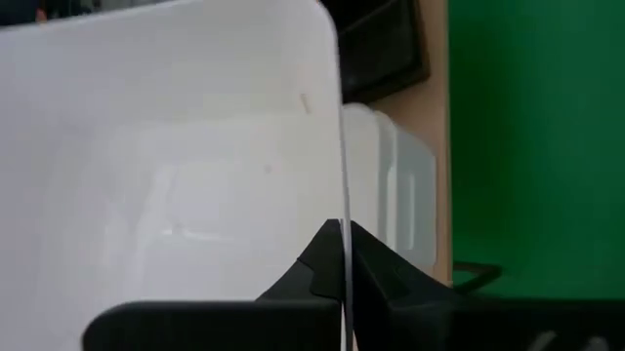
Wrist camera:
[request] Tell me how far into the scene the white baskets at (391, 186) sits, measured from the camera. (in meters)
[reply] 0.189
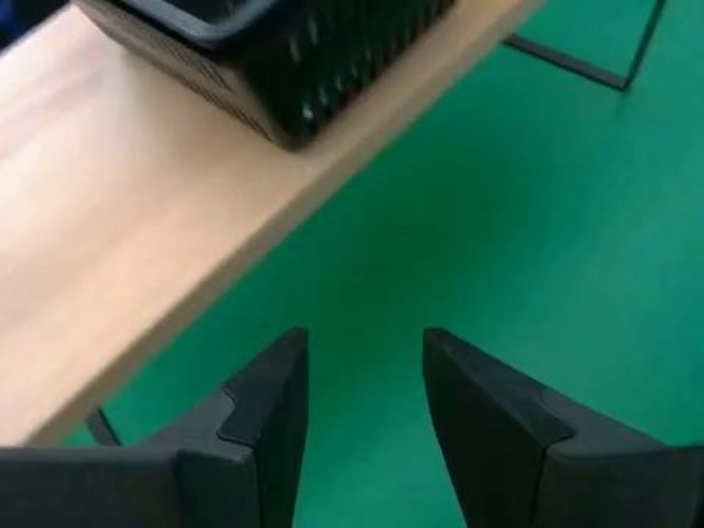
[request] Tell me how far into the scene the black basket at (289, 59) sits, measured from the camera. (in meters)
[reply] 0.121
